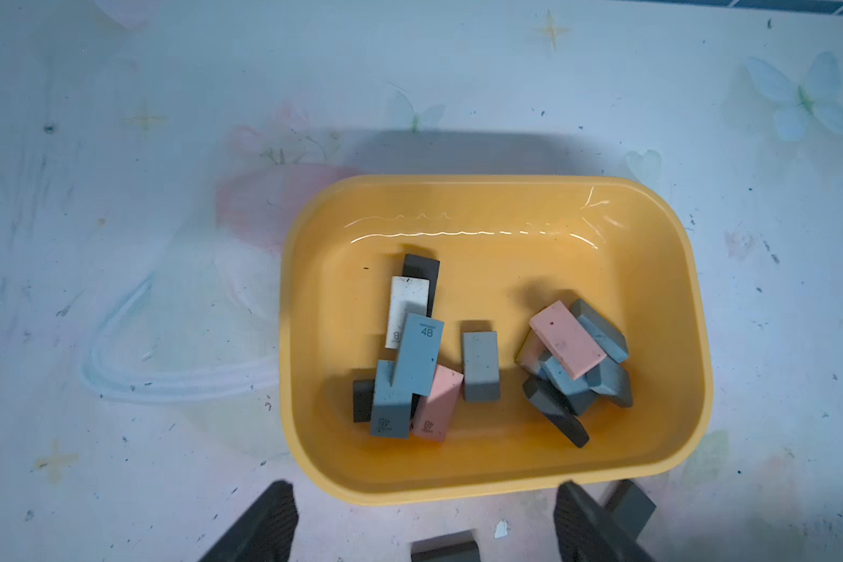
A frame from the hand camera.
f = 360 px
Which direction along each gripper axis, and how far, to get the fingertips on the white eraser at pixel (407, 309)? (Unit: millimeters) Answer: 14 millimeters left, 36 millimeters down and 134 millimeters forward
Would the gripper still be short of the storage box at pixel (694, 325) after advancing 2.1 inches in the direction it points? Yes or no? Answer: yes
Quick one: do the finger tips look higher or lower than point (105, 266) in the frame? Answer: lower
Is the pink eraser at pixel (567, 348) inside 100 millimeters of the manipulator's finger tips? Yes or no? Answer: no
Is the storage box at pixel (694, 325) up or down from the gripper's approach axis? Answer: down
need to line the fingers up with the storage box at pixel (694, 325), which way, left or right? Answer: right
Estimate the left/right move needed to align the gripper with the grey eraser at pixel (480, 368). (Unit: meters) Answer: 0.035 meters right
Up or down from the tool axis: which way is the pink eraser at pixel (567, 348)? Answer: down
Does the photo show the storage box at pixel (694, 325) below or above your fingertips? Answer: above
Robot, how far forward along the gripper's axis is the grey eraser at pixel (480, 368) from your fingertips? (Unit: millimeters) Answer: approx. 129 millimeters
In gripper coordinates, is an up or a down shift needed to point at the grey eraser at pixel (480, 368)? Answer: down
